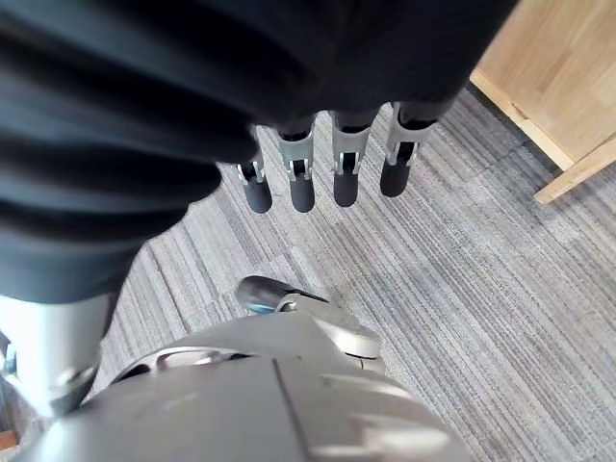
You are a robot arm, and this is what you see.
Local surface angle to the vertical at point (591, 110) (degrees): 1
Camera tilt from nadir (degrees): 15
